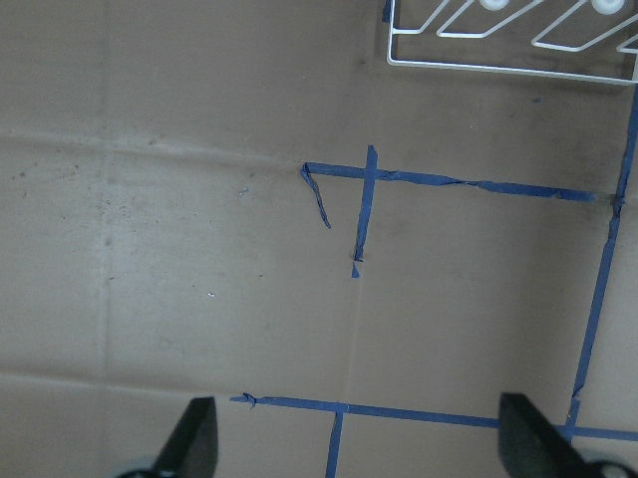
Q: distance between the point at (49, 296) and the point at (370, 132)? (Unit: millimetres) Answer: Roughly 352 millimetres.
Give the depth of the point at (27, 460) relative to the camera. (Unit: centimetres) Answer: The point at (27, 460) sits about 48.9 centimetres away.
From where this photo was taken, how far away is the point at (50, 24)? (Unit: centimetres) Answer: About 41.5 centimetres from the camera.
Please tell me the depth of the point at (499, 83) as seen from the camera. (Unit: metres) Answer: 0.420 metres from the camera.
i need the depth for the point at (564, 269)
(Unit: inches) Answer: Looks like 17.7 inches.
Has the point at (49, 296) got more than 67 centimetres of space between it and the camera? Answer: no
